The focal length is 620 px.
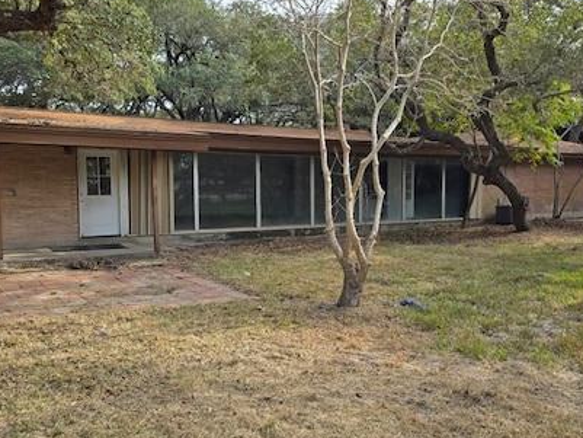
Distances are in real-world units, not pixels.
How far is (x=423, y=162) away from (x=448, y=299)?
9604mm

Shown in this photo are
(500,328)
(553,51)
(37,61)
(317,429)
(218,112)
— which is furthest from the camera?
(218,112)

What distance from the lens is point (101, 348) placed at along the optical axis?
5293 mm

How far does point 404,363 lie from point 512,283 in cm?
401

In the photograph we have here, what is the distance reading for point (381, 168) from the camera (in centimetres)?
1562

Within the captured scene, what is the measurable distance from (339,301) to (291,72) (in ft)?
25.9

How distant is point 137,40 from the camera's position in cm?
890

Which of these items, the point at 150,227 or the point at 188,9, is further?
the point at 188,9

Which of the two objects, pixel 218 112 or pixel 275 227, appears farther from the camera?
pixel 218 112

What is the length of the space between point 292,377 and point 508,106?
10.5 m

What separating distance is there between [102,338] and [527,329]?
13.1 feet

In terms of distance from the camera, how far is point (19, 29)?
758 centimetres

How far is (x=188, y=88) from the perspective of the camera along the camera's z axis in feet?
73.7

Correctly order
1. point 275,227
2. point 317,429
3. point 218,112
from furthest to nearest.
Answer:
point 218,112
point 275,227
point 317,429

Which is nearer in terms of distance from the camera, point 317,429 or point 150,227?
point 317,429

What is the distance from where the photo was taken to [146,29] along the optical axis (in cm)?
881

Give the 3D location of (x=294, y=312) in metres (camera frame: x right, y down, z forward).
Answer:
(0.04, 1.01, 6.67)

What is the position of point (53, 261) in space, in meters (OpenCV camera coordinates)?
(-3.89, 0.70, 10.26)

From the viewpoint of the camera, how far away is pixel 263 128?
49.9 ft

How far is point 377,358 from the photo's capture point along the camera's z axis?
16.4 feet

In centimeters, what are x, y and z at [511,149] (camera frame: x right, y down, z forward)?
(528, -167, 1459)

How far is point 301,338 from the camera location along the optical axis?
560 cm

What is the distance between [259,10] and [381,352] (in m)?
6.56
